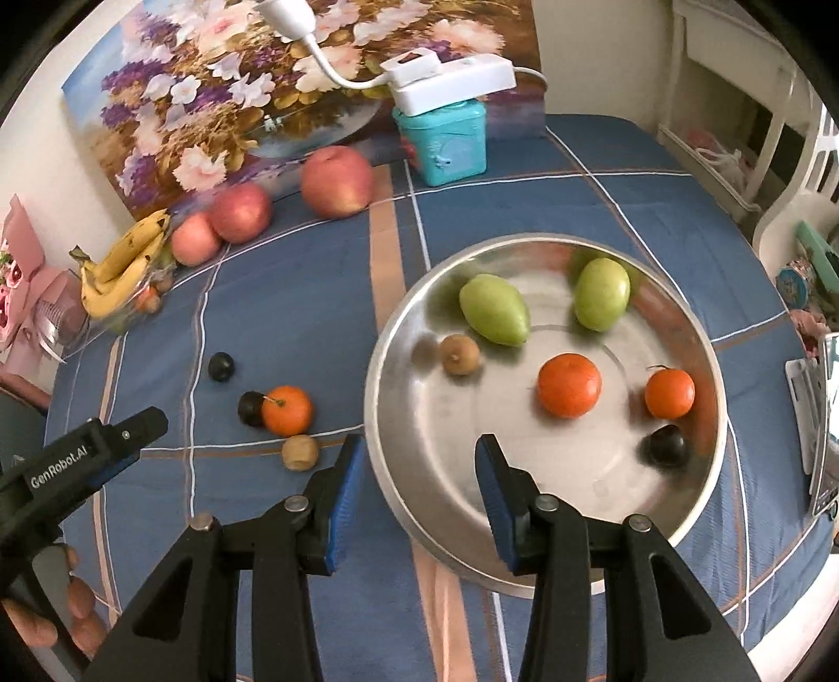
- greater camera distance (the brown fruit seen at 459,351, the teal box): The teal box
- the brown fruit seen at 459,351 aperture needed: 24 millimeters
